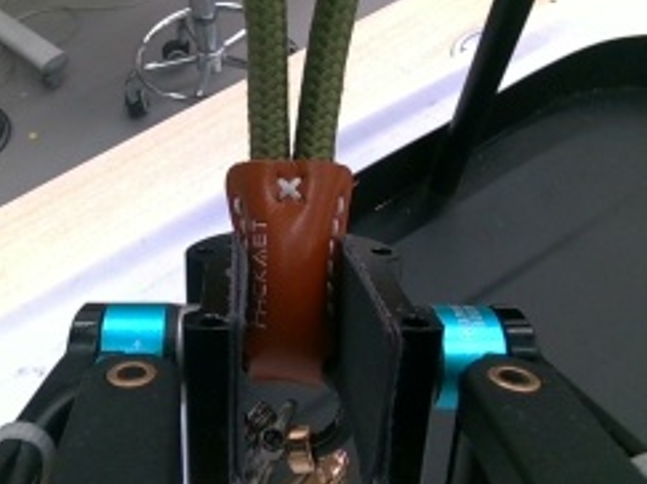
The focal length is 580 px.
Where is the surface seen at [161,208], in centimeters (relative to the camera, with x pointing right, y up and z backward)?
(-8.3, 1.7, -28.8)

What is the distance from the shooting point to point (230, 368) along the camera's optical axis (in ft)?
0.241

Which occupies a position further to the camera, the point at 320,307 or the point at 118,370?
the point at 320,307

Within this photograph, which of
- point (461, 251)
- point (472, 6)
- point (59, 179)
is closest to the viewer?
point (461, 251)

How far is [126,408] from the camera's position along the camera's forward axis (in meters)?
0.061

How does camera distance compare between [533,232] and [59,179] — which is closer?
[533,232]

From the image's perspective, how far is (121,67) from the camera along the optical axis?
4.506 feet

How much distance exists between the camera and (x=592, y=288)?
0.807 ft

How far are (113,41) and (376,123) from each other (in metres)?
1.347

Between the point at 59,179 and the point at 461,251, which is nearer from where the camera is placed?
the point at 461,251

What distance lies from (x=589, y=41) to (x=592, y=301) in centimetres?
17.1

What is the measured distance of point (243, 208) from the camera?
8.5 centimetres

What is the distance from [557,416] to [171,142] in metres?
0.288

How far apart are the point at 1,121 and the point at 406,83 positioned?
4.031 feet

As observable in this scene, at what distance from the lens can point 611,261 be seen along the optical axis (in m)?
0.254

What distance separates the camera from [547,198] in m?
0.273

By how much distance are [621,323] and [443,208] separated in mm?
81

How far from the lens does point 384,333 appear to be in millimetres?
75

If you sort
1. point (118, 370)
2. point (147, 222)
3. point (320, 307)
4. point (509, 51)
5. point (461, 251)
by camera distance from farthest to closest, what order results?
point (147, 222)
point (461, 251)
point (509, 51)
point (320, 307)
point (118, 370)

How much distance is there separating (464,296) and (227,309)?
0.182 meters

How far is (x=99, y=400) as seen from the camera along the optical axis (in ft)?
0.201

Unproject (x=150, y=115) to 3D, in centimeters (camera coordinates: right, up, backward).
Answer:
(-38.6, 28.2, -125.2)

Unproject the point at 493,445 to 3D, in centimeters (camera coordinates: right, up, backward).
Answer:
(1.8, -2.2, -6.4)
